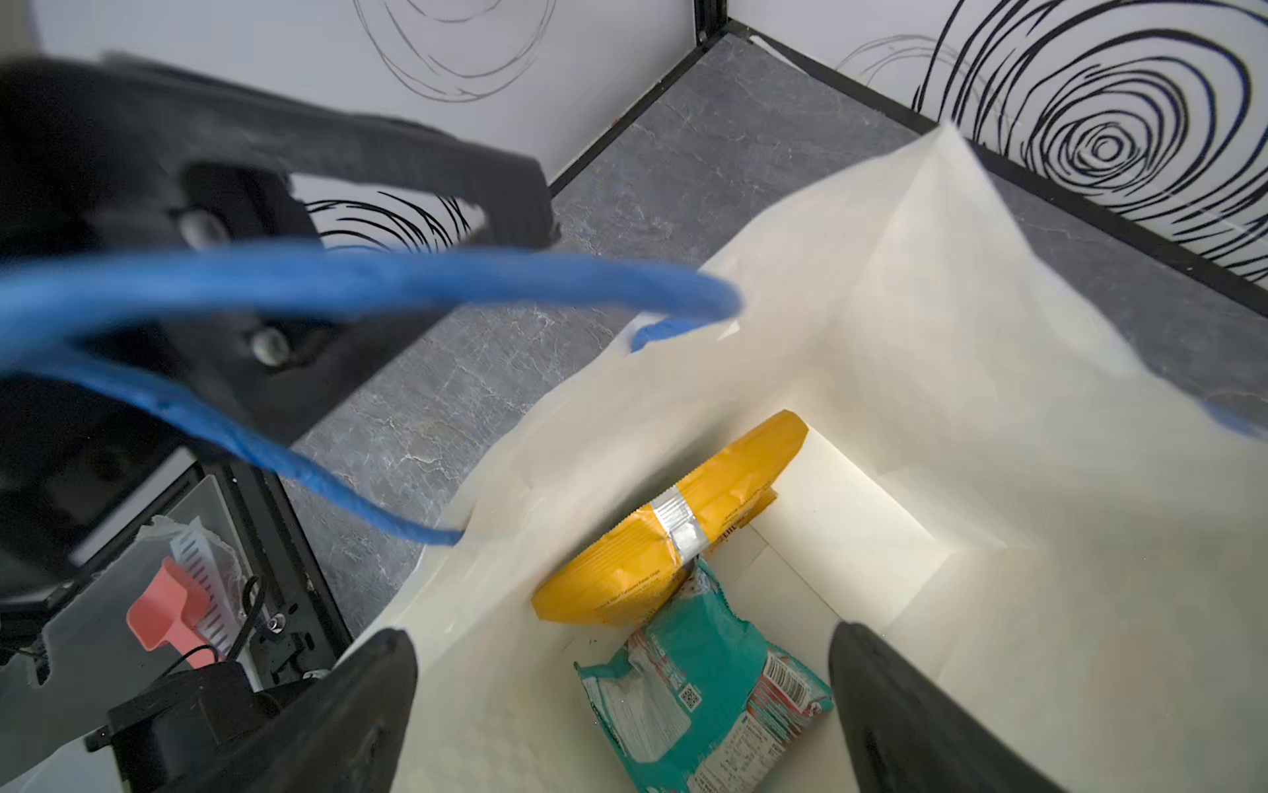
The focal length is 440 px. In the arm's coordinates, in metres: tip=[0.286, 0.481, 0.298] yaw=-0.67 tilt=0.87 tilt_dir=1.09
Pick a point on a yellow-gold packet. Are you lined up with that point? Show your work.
Yellow-gold packet: pixel (686, 543)
Where the gripper would land if lowered straight down: (686, 602)
Gap right in the picture: about 0.008 m
Gap up in the picture: about 0.028 m
Picture right, in the arm's axes = (cos(yaw), sin(yaw)) = (cos(-0.67), sin(-0.67)) = (0.784, -0.621)
Picture up, in the arm's axes = (-sin(yaw), cos(yaw)) = (0.621, 0.784)
Move = gap right * picture right + gap up * picture up = 0.008 * (0.784, -0.621) + 0.028 * (0.621, 0.784) = (0.024, 0.017) m
Target = tip + move = (0.286, 0.481) + (0.024, 0.017) = (0.310, 0.498) m
Distance to move = sqrt(0.024^2 + 0.017^2) = 0.029 m
Lined up (within 0.02 m)? 0.029 >= 0.02, so no
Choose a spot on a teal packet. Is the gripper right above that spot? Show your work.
Teal packet: pixel (694, 679)
Where the gripper would land if lowered straight down: (686, 602)
Gap right in the picture: about 0.003 m
Gap up in the picture: about -0.042 m
Picture right, in the arm's axes = (cos(yaw), sin(yaw)) = (cos(-0.67), sin(-0.67)) = (0.784, -0.621)
Picture up, in the arm's axes = (-sin(yaw), cos(yaw)) = (0.621, 0.784)
Move = gap right * picture right + gap up * picture up = 0.003 * (0.784, -0.621) + (-0.042) * (0.621, 0.784) = (-0.024, -0.035) m
Target = tip + move = (0.286, 0.481) + (-0.024, -0.035) = (0.262, 0.446) m
Distance to move = sqrt((-0.024)^2 + (-0.035)^2) = 0.042 m
Lined up (within 0.02 m)? 0.042 >= 0.02, so no
